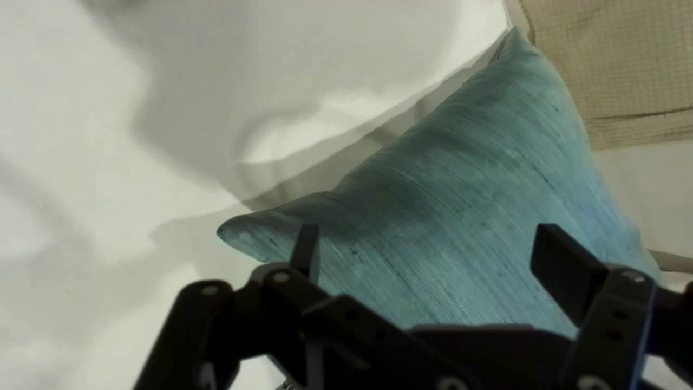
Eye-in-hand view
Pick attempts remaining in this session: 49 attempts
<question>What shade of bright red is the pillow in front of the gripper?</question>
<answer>It is blue-green, not red.</answer>
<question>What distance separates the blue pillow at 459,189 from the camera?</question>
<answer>10.4 inches.</answer>
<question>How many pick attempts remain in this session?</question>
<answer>There are 49 attempts remaining in this session.</answer>
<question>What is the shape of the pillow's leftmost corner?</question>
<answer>Tapered, with a slightly rounded tip.</answer>
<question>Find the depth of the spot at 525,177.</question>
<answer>11.2 inches.</answer>
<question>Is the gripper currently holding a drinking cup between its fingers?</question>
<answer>No, it is not.</answer>
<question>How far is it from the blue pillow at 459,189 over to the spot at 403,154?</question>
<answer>1.9 inches.</answer>
